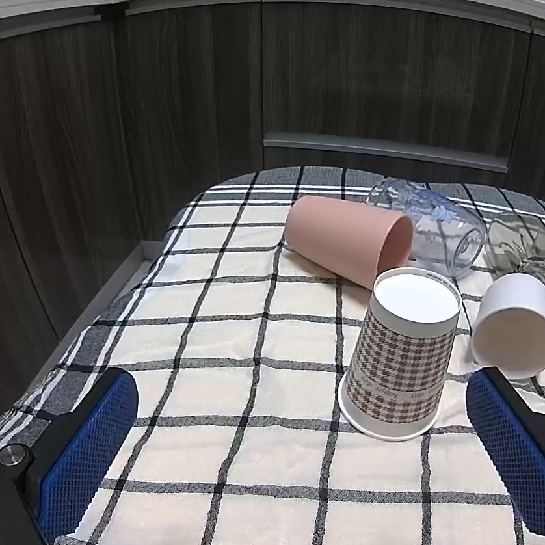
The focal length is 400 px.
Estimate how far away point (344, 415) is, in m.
0.25
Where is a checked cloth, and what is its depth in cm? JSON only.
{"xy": [250, 527], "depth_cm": 17.9}
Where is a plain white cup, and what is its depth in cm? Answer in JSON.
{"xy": [514, 331], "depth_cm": 25.2}
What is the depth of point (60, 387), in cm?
24.5
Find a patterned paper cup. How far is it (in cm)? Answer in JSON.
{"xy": [391, 389], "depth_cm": 21.5}
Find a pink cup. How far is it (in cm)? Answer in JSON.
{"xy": [355, 240], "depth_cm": 32.9}
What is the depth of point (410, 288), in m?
0.22
